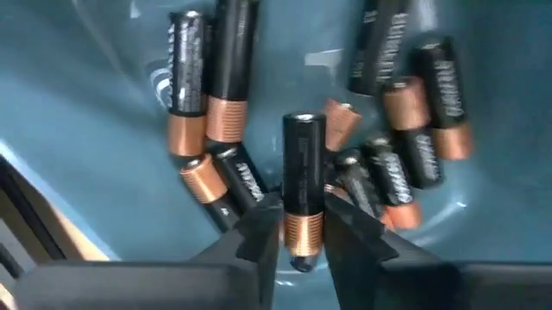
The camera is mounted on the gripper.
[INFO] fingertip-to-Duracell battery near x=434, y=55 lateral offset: 0.045 m right
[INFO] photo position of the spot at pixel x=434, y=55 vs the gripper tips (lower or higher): Higher
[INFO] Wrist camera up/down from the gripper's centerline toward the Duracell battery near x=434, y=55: Up
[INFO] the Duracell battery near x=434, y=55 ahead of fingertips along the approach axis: 0.008 m
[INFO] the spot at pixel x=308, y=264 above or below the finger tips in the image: Below
